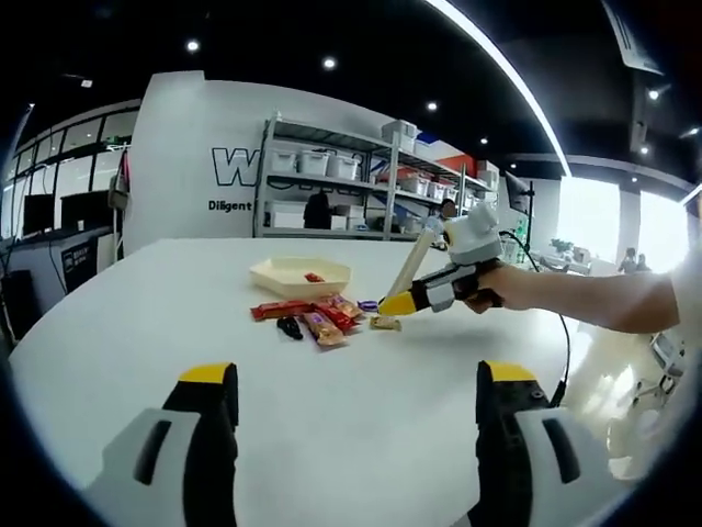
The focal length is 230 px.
lens-to-spot at (408, 209) distance	3.199 metres
the spot at (352, 357) vs the spot at (274, 187) farther	the spot at (274, 187)
distance the spot at (275, 329) to the spot at (231, 302)	0.116 metres
closer: the spot at (231, 302) or the spot at (275, 329)	the spot at (275, 329)
depth reading for the spot at (436, 422)	0.148 metres
the spot at (502, 134) camera depth	3.321 metres
